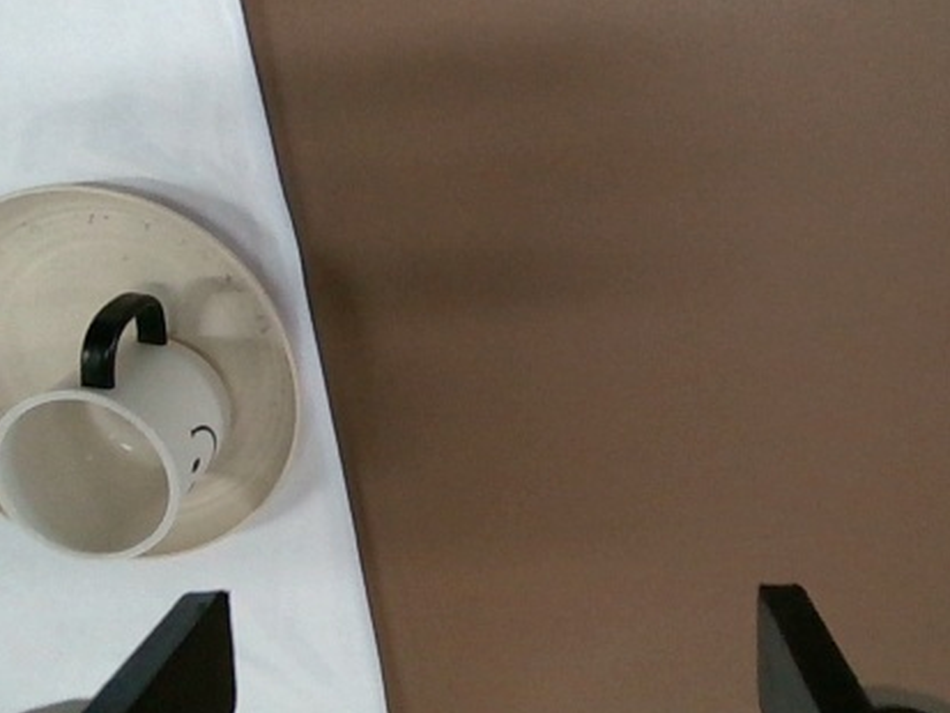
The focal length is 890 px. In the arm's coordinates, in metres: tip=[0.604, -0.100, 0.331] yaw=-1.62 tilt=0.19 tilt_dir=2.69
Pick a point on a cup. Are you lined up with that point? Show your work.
Cup: at (97, 458)
Where the gripper would land: (575, 211)
Error right in the picture ≈ -0.273 m
Error up in the picture ≈ -0.140 m
Picture right, in the arm's axes = (cos(yaw), sin(yaw)) = (cos(-1.62), sin(-1.62)) = (-0.049, -0.999)
Picture up, in the arm's axes = (-sin(yaw), cos(yaw)) = (0.999, -0.049)
Move = error right × picture right + error up × picture up = -0.273 × (-0.049, -0.999) + (-0.140) × (0.999, -0.049) = (-0.126, 0.280) m
Goal = tip + move = (0.604, -0.100) + (-0.126, 0.280) = (0.478, 0.180) m
Length of the move = √((-0.126)² + 0.280²) = 0.307 m
Lined up (within 0.02 m)? 0.307 ≥ 0.02, so no
